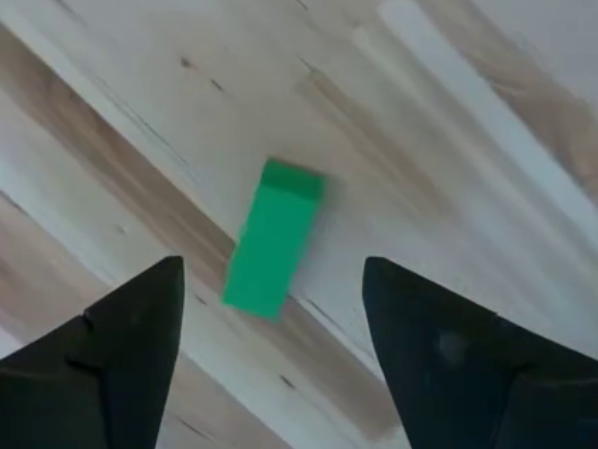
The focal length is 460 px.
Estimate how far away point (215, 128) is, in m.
0.14
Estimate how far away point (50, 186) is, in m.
0.15
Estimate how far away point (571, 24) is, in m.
0.13
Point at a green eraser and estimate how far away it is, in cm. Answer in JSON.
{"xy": [277, 230], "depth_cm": 14.4}
